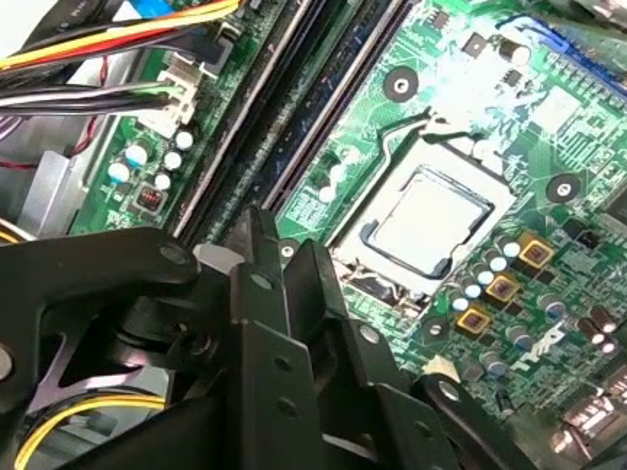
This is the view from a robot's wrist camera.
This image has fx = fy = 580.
(1) Which way, up or down in the image, would the motherboard at pixel column 439, row 113 have to slide to end up at the processor socket at pixel column 433, row 203?
Solution: Down.
(2) Is the processor socket at pixel column 433, row 203 over 110 mm across? Return a boolean.
Solution: False
